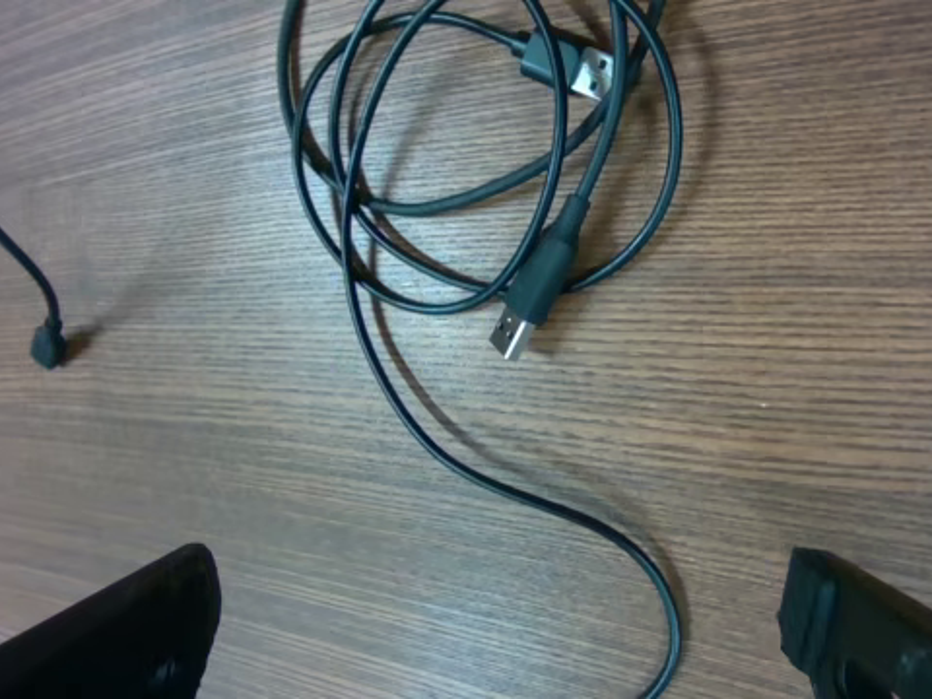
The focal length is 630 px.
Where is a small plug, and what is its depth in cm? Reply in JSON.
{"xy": [540, 282], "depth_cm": 17.3}
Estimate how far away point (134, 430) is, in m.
0.269
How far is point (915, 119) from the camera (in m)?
0.149
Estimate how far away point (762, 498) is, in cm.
16.9
